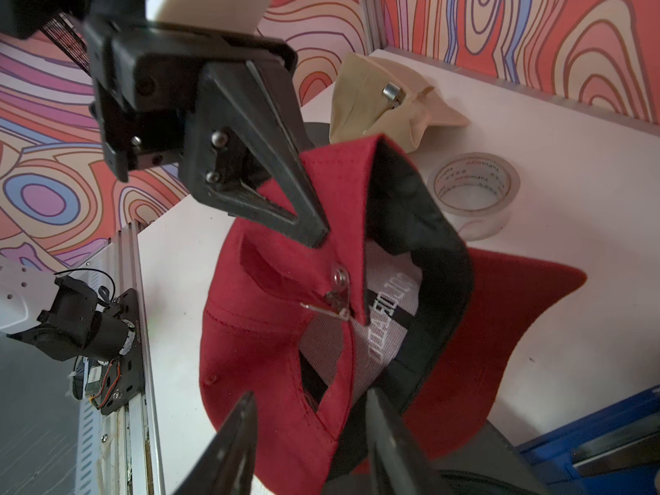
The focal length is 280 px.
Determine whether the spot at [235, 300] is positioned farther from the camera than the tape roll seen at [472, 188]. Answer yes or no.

no

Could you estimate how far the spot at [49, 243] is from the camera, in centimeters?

about 57.8 centimeters

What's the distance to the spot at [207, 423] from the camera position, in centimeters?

about 34.3 centimeters

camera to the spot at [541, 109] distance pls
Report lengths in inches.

about 17.0 inches

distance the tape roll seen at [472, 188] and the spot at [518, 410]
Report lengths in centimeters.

about 25.7 centimeters

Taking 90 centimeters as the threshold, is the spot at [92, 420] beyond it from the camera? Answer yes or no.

no

